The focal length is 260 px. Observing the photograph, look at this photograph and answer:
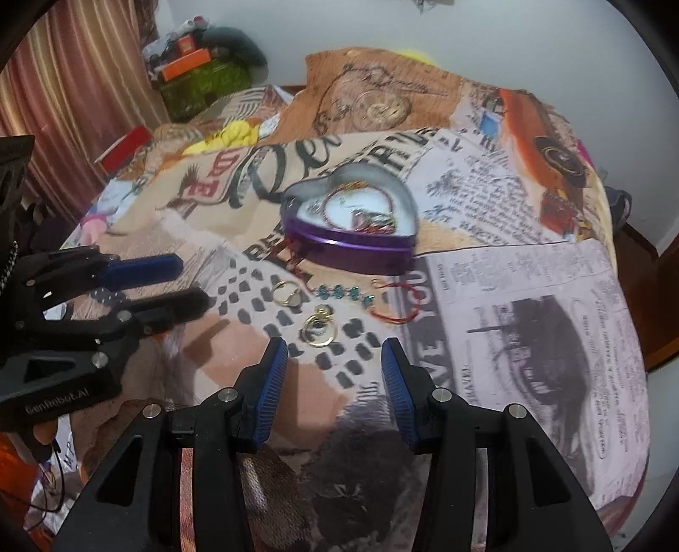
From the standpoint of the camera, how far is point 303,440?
0.104 metres

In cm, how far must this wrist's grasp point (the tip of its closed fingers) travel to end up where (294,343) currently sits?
2.9

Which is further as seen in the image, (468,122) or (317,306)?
(468,122)

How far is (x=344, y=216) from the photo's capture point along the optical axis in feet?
0.615

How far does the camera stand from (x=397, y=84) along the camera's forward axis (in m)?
0.455

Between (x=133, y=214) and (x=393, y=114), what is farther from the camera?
(x=393, y=114)

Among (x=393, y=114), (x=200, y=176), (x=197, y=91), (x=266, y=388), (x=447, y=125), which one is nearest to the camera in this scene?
(x=266, y=388)

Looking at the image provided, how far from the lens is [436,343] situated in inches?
5.77

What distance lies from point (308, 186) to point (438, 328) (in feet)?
0.462

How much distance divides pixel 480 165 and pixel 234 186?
0.286 metres

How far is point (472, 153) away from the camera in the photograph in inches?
11.95

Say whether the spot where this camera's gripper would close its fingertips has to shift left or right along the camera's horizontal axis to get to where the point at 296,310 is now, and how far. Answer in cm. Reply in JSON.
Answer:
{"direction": "left", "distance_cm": 2.2}

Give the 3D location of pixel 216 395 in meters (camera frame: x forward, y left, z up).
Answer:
(0.075, 0.038, -0.038)

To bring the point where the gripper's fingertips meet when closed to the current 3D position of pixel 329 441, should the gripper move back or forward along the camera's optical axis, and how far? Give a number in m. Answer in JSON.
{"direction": "back", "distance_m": 0.025}

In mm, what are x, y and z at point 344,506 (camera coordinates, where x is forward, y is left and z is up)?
(81, -6, -96)

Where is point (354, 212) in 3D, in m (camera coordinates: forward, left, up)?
(0.191, -0.018, 0.051)

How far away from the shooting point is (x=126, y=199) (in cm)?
57.0

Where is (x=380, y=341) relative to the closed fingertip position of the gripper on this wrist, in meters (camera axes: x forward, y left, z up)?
(0.017, -0.027, 0.002)

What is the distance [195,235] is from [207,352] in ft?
0.426

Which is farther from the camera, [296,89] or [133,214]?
[296,89]

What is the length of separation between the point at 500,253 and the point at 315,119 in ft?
1.624

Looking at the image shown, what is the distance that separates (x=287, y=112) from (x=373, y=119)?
23.5cm

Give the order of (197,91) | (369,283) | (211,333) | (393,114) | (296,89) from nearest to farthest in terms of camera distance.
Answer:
(211,333)
(369,283)
(393,114)
(296,89)
(197,91)

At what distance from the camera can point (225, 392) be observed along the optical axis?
7.7 centimetres

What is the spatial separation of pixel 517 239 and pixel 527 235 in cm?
1.9

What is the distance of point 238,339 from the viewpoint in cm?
14.7

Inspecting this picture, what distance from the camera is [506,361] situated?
133 millimetres
